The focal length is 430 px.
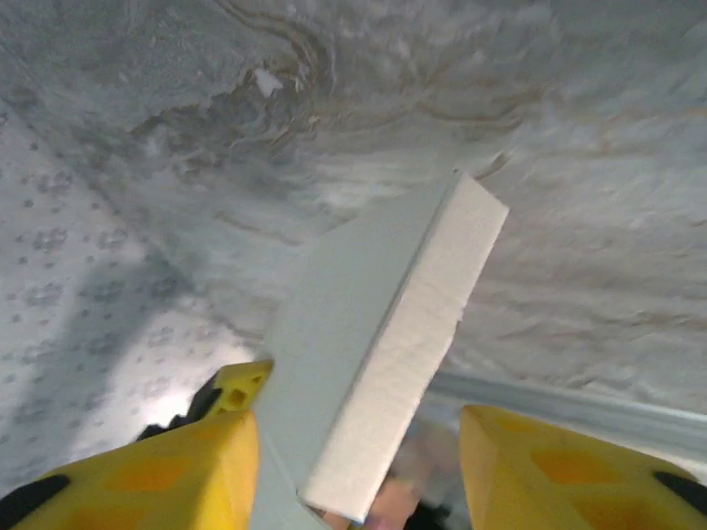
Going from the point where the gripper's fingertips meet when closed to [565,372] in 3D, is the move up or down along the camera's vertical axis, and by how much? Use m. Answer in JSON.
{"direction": "down", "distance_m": 0.042}

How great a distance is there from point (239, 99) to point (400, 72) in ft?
0.45

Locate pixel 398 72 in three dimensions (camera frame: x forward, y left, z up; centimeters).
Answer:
(21.0, -2.1, 9.4)

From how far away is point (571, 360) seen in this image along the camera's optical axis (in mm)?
295

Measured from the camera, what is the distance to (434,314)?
154 mm

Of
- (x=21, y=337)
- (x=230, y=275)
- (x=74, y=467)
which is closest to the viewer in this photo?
(x=74, y=467)

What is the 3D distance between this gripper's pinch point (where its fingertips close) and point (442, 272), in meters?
0.08

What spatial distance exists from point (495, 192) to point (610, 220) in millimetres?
56

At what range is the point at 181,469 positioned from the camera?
0.226ft

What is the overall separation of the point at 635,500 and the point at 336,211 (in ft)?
0.93

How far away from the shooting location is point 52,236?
664mm

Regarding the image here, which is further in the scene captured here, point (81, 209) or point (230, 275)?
point (81, 209)

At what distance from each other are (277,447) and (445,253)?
111mm

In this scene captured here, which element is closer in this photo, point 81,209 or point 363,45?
point 363,45

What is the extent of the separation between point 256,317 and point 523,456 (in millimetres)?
624

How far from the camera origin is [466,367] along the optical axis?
390 mm

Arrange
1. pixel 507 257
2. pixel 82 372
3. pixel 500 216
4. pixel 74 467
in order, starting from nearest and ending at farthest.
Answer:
pixel 74 467 → pixel 500 216 → pixel 507 257 → pixel 82 372

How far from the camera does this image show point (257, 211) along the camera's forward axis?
1.319ft

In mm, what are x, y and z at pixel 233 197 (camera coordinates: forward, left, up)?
(410, 115, 65)

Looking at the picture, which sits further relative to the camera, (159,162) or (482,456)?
(159,162)

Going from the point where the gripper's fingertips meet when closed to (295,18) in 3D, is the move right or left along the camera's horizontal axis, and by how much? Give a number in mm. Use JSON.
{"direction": "left", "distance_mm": 32}

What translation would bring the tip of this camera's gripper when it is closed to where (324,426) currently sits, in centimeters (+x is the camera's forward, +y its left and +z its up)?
(5.7, 1.2, -2.1)

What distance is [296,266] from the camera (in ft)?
1.45

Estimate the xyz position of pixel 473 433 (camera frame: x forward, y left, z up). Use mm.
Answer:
(84, -23, -33)

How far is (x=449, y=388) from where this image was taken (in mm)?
448

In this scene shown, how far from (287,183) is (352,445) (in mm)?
238

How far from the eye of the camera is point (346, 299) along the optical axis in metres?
0.20
